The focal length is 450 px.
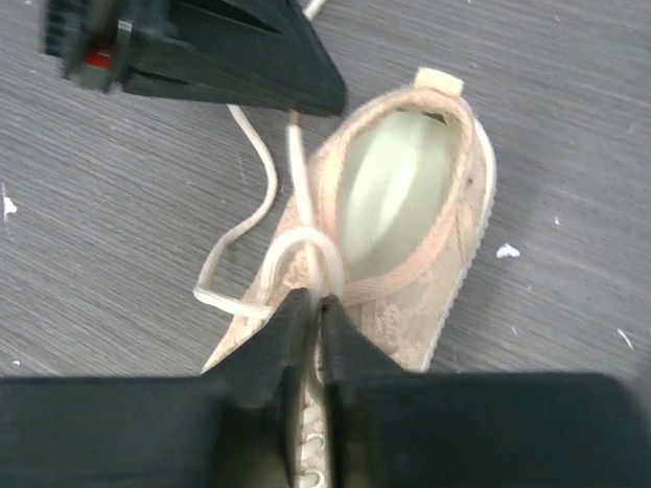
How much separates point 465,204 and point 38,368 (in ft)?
0.806

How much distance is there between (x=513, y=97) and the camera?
22.5 cm

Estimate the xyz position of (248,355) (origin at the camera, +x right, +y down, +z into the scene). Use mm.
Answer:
(-16, 23, 92)

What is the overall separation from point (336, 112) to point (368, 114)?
0.100 feet

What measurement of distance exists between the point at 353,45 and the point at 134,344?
199 millimetres

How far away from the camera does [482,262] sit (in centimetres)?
22.0

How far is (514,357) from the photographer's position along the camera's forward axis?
21.3cm

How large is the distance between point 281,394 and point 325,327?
35 mm

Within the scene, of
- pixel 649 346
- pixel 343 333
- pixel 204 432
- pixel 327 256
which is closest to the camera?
pixel 204 432

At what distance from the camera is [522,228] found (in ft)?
0.716

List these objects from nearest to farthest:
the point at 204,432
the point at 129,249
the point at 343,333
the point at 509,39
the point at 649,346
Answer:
the point at 204,432
the point at 343,333
the point at 649,346
the point at 509,39
the point at 129,249

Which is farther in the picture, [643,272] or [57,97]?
[57,97]

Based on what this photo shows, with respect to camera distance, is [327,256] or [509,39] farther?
[509,39]

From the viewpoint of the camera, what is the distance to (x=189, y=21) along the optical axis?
0.140 meters

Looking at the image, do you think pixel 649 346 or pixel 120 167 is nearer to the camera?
pixel 649 346

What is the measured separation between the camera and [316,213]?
0.155m

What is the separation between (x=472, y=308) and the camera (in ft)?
0.715

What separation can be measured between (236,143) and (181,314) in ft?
0.316

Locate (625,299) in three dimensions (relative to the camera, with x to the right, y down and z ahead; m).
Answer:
(0.139, 0.026, 0.208)

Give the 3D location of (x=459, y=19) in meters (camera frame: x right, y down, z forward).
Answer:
(0.069, -0.116, 0.233)

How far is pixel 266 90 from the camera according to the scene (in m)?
0.158

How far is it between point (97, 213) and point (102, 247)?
2.0 centimetres

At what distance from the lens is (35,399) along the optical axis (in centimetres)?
3.4
